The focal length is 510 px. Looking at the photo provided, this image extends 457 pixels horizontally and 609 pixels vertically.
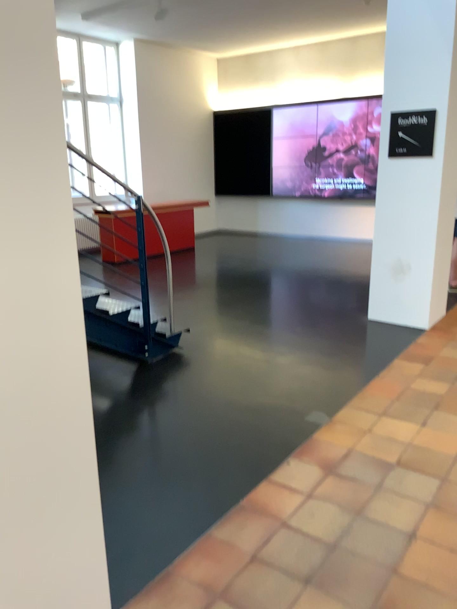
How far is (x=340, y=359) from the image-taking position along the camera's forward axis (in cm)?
419

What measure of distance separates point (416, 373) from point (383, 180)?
1909 mm

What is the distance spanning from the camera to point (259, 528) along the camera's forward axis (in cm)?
224

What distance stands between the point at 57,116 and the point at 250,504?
6.16 feet

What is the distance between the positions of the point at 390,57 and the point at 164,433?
12.3ft

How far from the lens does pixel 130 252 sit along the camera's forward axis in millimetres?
3654

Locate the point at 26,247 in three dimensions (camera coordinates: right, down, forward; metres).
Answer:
(-0.53, -0.13, 1.35)

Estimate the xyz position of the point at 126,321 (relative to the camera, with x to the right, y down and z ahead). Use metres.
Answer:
(-0.77, 0.18, 3.88)

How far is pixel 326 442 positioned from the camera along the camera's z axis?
2.92 metres

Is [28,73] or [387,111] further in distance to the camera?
[387,111]

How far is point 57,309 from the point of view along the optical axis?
1438 millimetres

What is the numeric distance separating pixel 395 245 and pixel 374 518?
3.15 m

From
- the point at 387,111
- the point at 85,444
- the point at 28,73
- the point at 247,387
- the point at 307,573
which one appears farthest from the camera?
the point at 387,111

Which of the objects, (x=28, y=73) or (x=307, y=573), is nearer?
(x=28, y=73)

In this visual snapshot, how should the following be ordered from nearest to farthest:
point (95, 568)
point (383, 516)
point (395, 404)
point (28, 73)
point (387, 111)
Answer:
point (28, 73) < point (95, 568) < point (383, 516) < point (395, 404) < point (387, 111)

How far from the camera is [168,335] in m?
4.17

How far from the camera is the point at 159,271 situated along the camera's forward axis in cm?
418

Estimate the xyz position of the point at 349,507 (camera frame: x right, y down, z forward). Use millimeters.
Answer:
(570, 973, 2363)

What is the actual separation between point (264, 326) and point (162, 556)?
119 inches

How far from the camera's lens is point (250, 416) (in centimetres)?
322

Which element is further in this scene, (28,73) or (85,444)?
(85,444)

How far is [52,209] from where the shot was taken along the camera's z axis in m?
1.39

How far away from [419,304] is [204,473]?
306 cm
